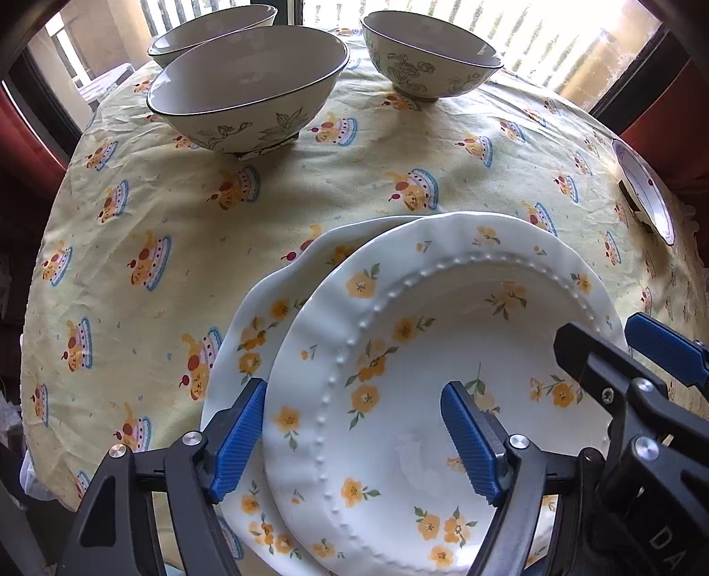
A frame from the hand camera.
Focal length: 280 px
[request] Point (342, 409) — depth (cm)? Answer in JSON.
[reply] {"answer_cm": 10.8}
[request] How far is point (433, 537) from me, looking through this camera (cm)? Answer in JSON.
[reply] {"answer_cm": 9.8}
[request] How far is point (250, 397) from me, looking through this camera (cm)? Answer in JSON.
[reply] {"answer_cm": 9.1}
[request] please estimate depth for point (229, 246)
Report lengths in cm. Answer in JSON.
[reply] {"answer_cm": 15.5}
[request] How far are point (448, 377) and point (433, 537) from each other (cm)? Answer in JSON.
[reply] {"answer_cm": 9.0}
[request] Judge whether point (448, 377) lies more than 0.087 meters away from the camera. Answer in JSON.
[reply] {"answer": true}
